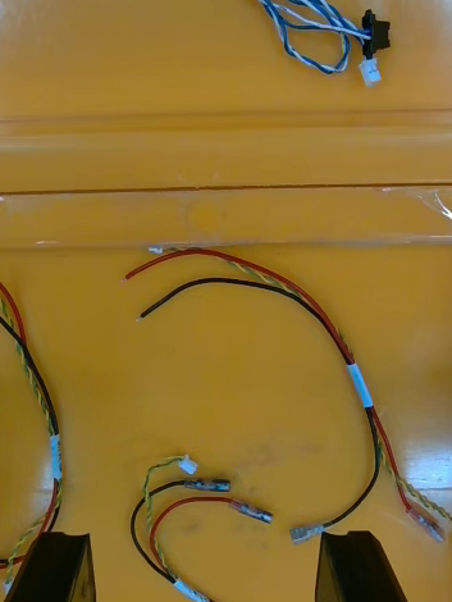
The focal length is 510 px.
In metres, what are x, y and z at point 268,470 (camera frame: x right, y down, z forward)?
(0.020, 0.082, 0.244)

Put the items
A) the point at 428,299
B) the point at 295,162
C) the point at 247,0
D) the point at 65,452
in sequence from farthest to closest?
the point at 65,452 > the point at 428,299 > the point at 247,0 > the point at 295,162

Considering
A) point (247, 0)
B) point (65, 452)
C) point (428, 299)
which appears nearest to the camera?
point (247, 0)

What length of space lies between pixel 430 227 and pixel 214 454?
14.9cm

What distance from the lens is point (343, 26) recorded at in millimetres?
178

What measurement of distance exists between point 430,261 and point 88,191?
14.3cm

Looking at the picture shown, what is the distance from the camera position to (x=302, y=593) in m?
0.271

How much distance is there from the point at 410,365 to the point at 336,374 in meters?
0.033

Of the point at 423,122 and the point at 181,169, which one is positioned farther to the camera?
the point at 423,122

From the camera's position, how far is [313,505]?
0.251 metres

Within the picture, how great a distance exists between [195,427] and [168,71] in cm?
15.2

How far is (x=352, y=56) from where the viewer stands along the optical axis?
0.603 feet

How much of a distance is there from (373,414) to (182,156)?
0.154m

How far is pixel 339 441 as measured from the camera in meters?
0.239

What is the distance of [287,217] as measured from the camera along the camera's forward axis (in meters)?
0.140

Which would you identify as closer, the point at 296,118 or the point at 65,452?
the point at 296,118

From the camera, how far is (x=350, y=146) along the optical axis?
135 millimetres

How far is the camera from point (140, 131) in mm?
191

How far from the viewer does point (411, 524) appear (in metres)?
0.256

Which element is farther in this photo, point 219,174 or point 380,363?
point 380,363

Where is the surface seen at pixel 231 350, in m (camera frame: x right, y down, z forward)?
(0.002, 0.022, 0.222)

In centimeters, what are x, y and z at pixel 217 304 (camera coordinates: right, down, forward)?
(-0.4, 0.1, 21.5)

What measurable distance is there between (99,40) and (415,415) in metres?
0.206
